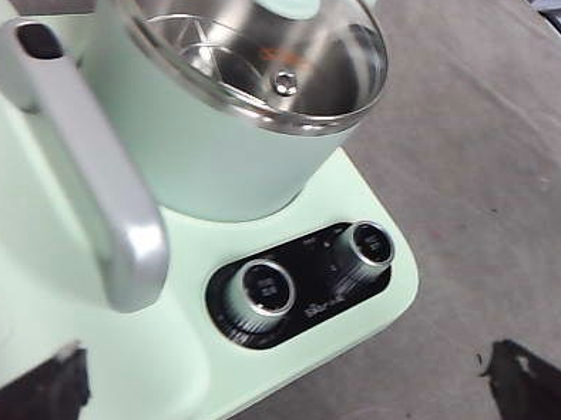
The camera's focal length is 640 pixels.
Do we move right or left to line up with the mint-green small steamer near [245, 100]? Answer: Pretty sure it's left.
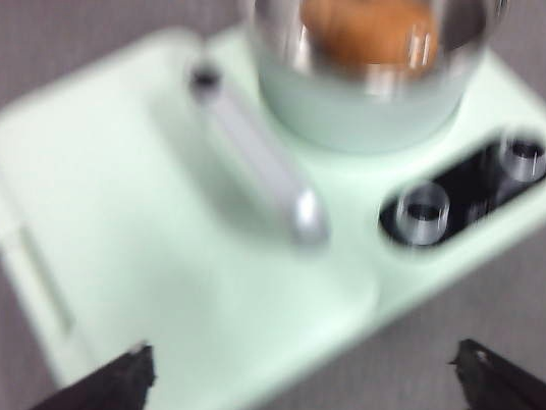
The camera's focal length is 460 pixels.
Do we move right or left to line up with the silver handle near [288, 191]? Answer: Pretty sure it's left.
